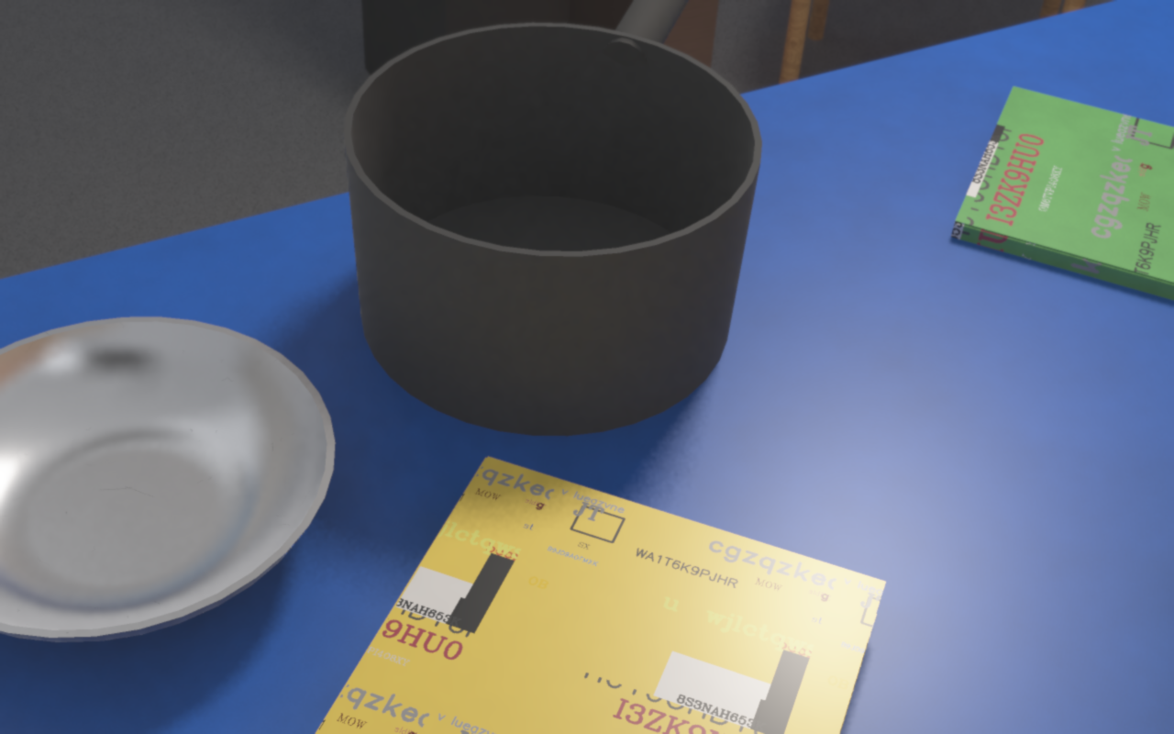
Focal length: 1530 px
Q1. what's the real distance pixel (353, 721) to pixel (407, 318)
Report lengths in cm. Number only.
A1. 17.6

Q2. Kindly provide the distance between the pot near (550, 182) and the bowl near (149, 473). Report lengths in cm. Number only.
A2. 24.7

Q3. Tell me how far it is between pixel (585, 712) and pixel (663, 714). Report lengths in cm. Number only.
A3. 2.6

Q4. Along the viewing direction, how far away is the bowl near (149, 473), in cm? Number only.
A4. 59.2

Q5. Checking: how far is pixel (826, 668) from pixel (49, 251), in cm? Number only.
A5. 185.3

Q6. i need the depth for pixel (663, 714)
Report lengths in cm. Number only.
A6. 50.3

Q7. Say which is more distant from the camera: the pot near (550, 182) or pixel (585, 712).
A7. pot near (550, 182)

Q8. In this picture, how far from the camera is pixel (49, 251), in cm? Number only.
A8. 215.1

